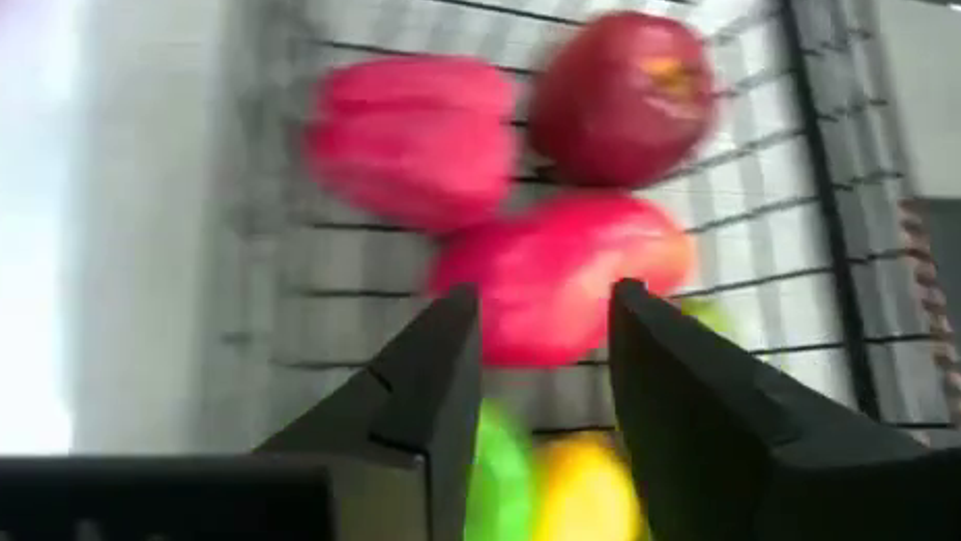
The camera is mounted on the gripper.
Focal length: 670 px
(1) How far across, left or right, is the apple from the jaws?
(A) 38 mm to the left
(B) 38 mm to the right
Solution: (B) 38 mm to the right
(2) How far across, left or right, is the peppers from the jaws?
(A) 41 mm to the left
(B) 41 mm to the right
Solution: (A) 41 mm to the left
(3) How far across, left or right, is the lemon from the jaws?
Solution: 19 mm to the right
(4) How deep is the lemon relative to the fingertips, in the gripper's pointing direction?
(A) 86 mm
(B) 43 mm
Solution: (A) 86 mm
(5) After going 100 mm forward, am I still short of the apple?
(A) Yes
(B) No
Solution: (A) Yes
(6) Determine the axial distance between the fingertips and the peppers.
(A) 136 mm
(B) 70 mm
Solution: (A) 136 mm
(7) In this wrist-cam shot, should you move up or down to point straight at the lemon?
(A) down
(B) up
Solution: (A) down
